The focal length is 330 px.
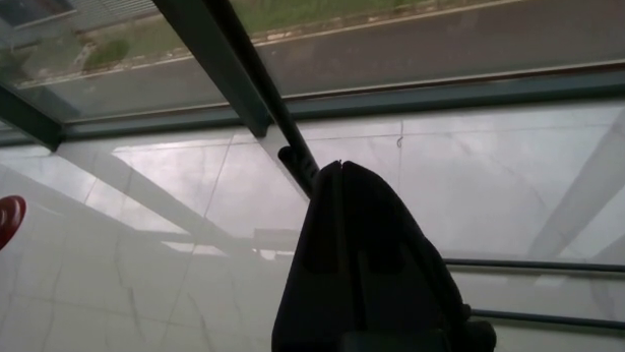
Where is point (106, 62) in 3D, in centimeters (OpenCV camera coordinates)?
(-95.8, -52.6, 152.5)

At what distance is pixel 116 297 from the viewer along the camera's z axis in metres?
1.343

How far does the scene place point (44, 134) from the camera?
6.467ft

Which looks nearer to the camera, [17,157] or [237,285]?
[237,285]

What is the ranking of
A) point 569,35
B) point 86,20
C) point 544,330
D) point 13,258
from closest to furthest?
point 544,330 → point 569,35 → point 86,20 → point 13,258

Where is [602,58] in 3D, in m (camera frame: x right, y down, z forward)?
(0.975, -0.397, 1.116)

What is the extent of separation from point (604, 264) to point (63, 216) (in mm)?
2254

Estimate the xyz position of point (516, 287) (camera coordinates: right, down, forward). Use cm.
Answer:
(58.7, 32.1, 94.5)

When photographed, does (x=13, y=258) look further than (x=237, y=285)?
Yes

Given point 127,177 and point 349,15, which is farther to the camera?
point 127,177

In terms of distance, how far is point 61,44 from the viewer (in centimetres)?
146.7

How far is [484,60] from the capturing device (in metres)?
1.199

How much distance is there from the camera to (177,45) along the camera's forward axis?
4.481 feet

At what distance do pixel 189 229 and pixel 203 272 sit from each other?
0.219 m

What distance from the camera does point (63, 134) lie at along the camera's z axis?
206.3 cm

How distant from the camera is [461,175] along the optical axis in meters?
1.165

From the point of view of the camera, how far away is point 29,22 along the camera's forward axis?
138.9cm

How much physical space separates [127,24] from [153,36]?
0.102m

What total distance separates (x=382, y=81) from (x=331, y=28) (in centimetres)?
31.4

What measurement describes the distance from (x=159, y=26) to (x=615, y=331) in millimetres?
1746

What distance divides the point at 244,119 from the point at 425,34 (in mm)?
798

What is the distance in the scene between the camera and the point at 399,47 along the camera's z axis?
1212 millimetres

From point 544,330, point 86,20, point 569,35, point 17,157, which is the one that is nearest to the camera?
point 544,330
